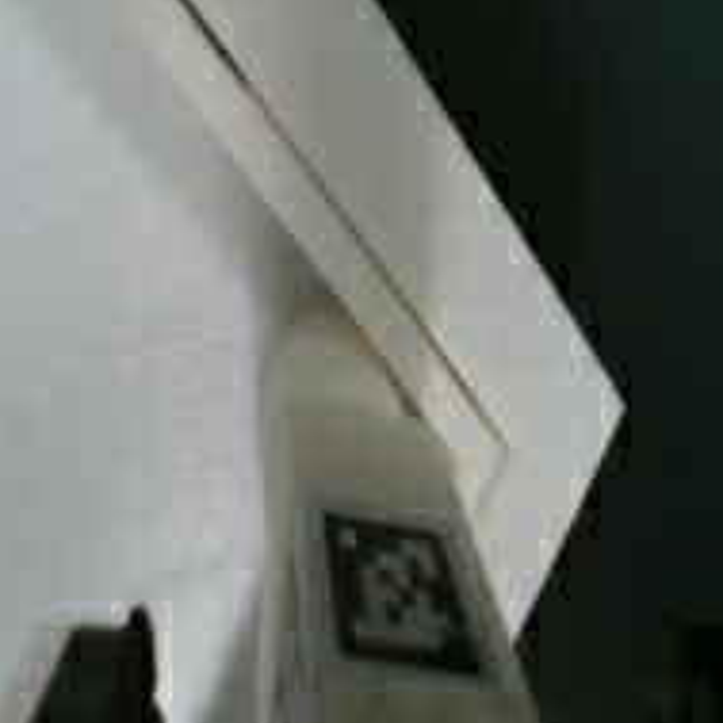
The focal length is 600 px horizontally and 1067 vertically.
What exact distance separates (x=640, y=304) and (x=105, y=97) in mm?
138

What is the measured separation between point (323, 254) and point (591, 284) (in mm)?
83

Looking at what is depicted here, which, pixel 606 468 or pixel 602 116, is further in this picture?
pixel 606 468

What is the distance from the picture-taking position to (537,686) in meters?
0.185

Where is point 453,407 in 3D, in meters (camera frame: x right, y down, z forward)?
(0.019, 0.005, 0.127)

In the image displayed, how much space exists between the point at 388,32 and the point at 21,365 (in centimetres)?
8.9

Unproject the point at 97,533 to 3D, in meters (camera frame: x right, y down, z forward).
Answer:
(-0.063, 0.023, 0.144)

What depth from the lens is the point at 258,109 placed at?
106mm

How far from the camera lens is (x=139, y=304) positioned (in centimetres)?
13.5

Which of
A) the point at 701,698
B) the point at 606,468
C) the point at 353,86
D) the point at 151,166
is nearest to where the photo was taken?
the point at 701,698

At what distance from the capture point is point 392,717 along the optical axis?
0.070m

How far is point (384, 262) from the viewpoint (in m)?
0.117

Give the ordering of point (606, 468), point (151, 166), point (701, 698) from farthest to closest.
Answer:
point (606, 468) → point (151, 166) → point (701, 698)

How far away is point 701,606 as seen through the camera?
0.194 metres

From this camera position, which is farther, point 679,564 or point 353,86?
point 679,564

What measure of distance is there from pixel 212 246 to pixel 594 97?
0.096m

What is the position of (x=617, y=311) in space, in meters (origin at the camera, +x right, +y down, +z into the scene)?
(0.070, -0.008, 0.165)

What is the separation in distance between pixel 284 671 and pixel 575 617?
12.3 centimetres

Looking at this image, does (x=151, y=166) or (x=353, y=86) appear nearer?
(x=353, y=86)

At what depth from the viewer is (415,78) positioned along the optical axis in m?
0.111

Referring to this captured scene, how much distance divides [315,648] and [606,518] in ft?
0.425

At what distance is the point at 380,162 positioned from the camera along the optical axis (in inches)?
4.43

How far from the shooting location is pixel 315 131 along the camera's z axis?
0.109 metres
